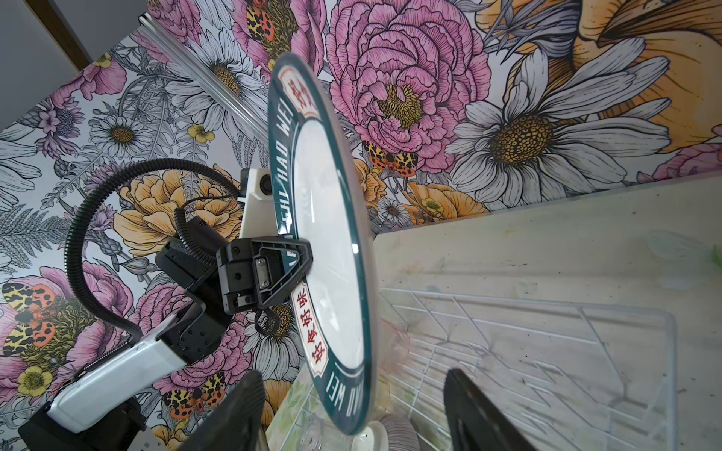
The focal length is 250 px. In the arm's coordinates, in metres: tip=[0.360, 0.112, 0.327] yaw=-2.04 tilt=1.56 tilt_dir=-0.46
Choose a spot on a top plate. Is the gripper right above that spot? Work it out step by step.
Top plate: at (307, 155)
Spot straight below the gripper: below the image
Gap right in the image ≈ 0.015 m
Gap up in the image ≈ 0.133 m
Image right, in the arm's axes = (cos(yaw), sin(yaw)) = (cos(-2.04), sin(-2.04)) = (-0.452, -0.892)
Image up, in the arm's axes = (-sin(yaw), cos(yaw)) = (0.892, -0.452)
Move = gap right × image right + gap up × image up = 0.015 × (-0.452, -0.892) + 0.133 × (0.892, -0.452) = (0.112, -0.073) m
Target = tip + move = (0.360, 0.112) + (0.112, -0.073) = (0.472, 0.039) m
Distance to move = √(0.112² + (-0.073)²) = 0.134 m
Lined up (within 0.02 m)? 0.134 ≥ 0.02, so no
